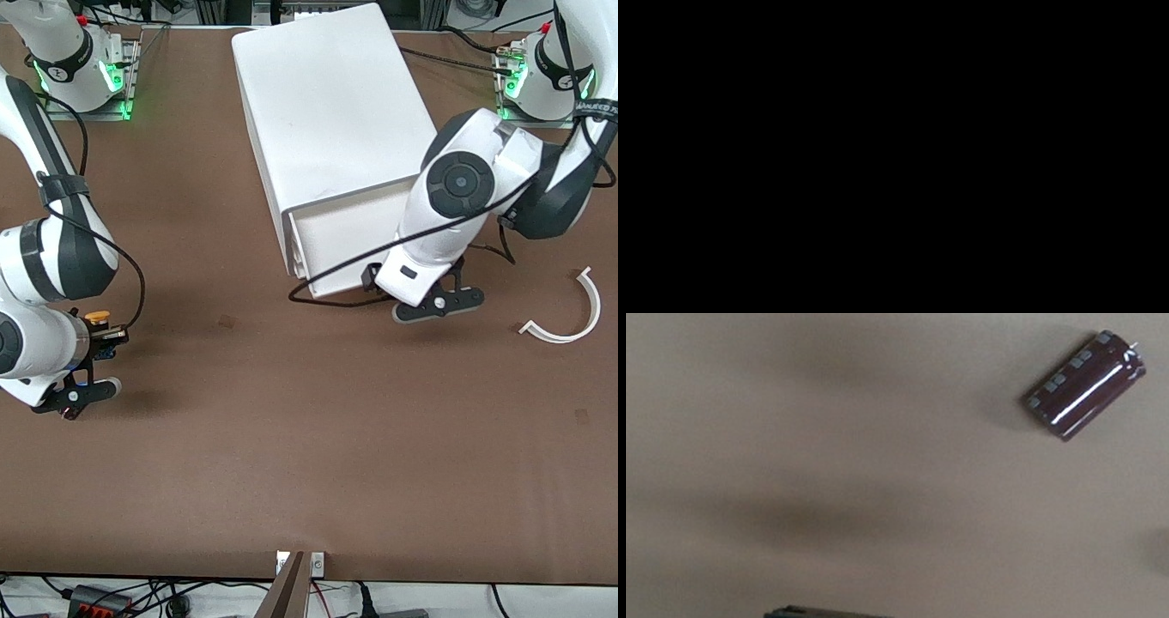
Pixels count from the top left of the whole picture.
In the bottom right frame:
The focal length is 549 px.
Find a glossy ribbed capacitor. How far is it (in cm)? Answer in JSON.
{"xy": [1083, 387], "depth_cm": 26.6}
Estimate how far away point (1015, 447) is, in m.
0.30
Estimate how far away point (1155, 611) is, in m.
0.34
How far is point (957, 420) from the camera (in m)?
0.30
